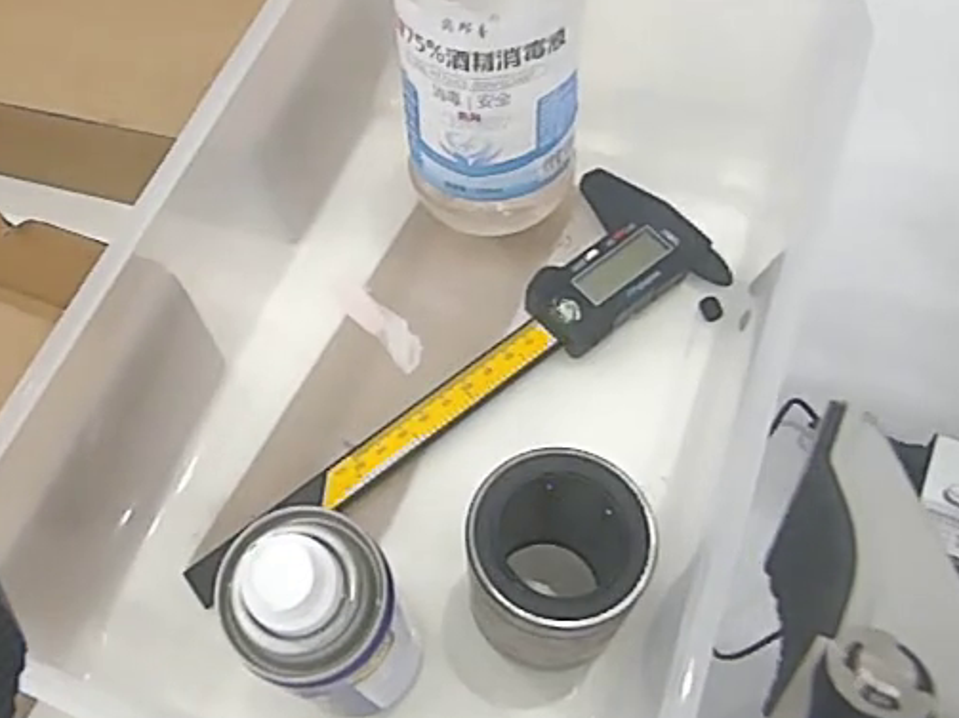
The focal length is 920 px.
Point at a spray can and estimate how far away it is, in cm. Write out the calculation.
Position in the image: (307, 589)
Edges: (233, 645), (394, 587)
Size in pixels = √((394 - 233)² + (645 - 587)²) = 171 px
Real size ≈ 4.0 cm
Distance from the camera = focal length · real size / size in pixels = 920 · 4.0 / 171 = 21.5 cm
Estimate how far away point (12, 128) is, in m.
0.382
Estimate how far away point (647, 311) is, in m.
0.352
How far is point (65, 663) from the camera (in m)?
0.316
